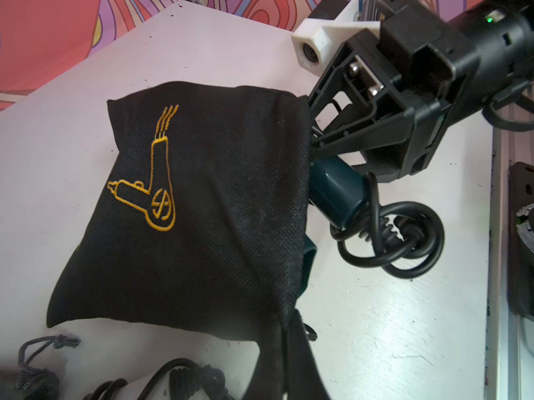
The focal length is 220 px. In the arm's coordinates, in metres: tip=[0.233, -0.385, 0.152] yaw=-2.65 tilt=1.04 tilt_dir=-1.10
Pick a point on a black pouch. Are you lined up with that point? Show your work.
Black pouch: pixel (216, 200)
Going straight down, the gripper lands at: (278, 339)
Gap right in the image ~ -0.036 m
Gap up in the image ~ 0.055 m
Image right, in the arm's axes = (cos(yaw), sin(yaw)) = (cos(-2.65), sin(-2.65)) = (-0.882, -0.472)
Image up, in the arm's axes = (-sin(yaw), cos(yaw)) = (0.472, -0.882)
Move = gap right * image right + gap up * image up = -0.036 * (-0.882, -0.472) + 0.055 * (0.472, -0.882) = (0.058, -0.032) m
Goal = tip + move = (0.233, -0.385) + (0.058, -0.032) = (0.291, -0.417) m
Length of the move = sqrt(0.058**2 + (-0.032)**2) = 0.066 m
Lined up (within 0.02 m)? 0.066 >= 0.02, so no
